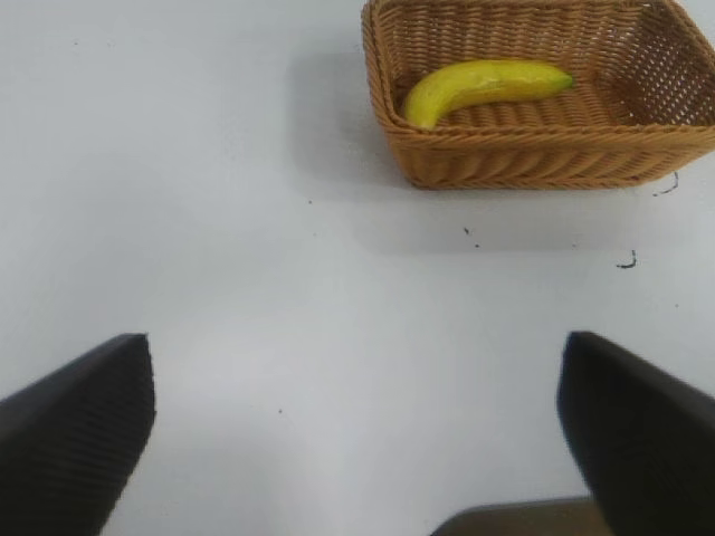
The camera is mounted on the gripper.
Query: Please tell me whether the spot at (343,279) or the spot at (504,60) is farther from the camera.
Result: The spot at (504,60).
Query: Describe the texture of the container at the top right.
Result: Woven, like wicker
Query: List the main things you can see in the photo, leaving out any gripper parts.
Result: A basket, a yellow banana, a white surface
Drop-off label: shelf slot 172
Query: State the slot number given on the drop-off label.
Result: 172
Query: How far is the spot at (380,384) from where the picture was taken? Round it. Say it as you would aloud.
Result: Thirty-two centimetres.
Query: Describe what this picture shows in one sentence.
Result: A yellow banana lies in a brown woven basket on a white surface with a few dark marks, with dark gripper fingers at the lower left and right edges.
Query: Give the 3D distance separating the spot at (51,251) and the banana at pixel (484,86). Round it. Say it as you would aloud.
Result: Thirty-two centimetres.
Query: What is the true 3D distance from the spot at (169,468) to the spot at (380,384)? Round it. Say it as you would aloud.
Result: Twelve centimetres.
